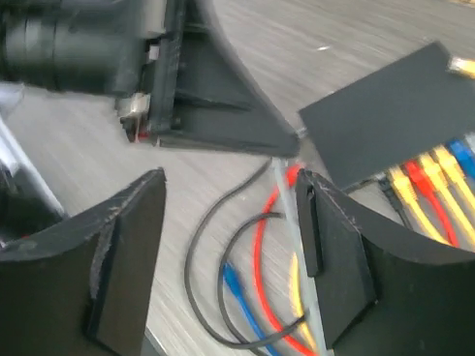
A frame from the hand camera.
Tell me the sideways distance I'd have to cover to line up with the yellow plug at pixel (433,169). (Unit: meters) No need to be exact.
right by 0.18 meters

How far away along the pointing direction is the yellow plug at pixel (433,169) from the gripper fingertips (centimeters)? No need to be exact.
approximately 11 centimeters

